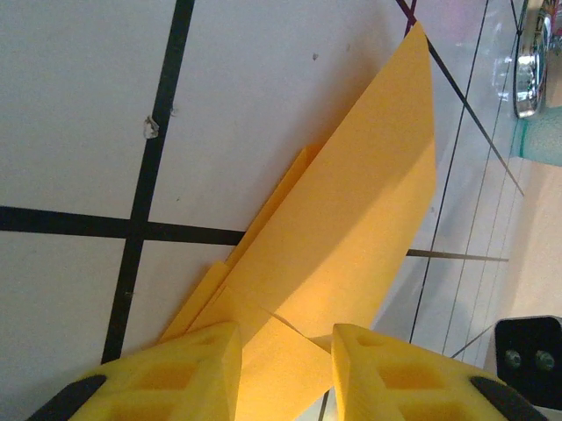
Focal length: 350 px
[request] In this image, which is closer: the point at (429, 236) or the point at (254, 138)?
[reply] the point at (254, 138)
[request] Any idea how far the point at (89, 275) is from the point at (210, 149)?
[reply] 3.7 centimetres
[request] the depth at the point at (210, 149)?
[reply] 8.2 centimetres
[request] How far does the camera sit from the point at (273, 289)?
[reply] 10.2 centimetres
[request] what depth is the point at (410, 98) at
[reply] 13.7 centimetres
